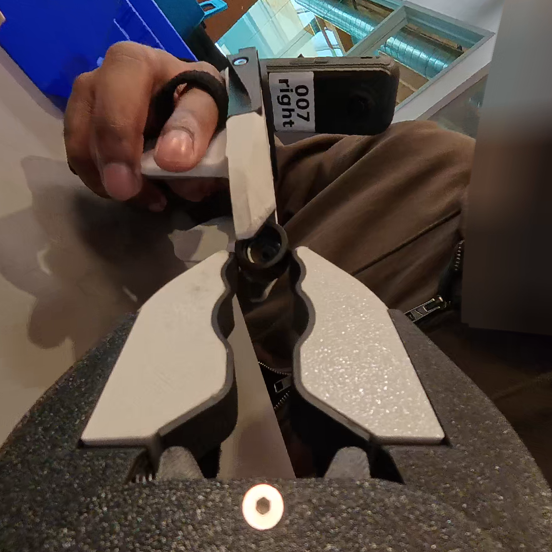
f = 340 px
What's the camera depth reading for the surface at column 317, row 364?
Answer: approximately 78 mm
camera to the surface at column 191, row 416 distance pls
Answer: approximately 66 mm
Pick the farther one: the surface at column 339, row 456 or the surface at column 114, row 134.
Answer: the surface at column 114, row 134
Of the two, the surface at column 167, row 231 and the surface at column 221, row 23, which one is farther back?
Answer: the surface at column 221, row 23
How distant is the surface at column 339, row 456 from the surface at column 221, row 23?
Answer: approximately 1850 mm
